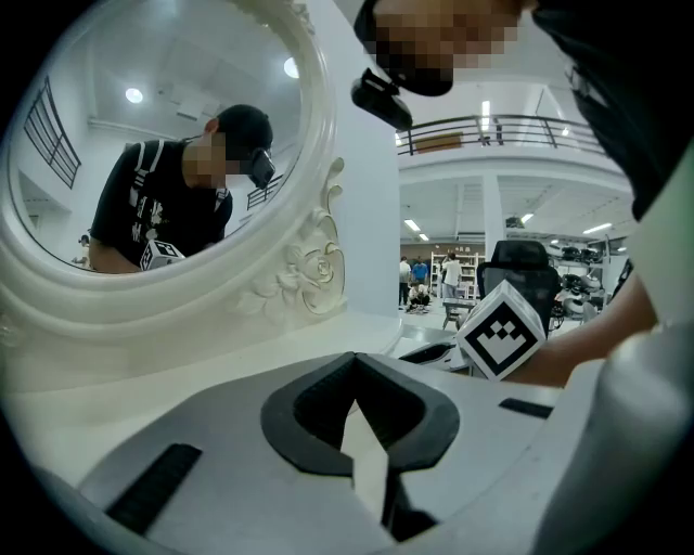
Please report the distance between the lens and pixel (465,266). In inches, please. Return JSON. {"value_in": 139.8}
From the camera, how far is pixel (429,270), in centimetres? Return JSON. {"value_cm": 382.8}
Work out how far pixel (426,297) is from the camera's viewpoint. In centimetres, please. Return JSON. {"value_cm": 376.0}
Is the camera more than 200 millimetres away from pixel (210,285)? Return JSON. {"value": false}
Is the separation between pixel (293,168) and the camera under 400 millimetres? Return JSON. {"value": true}
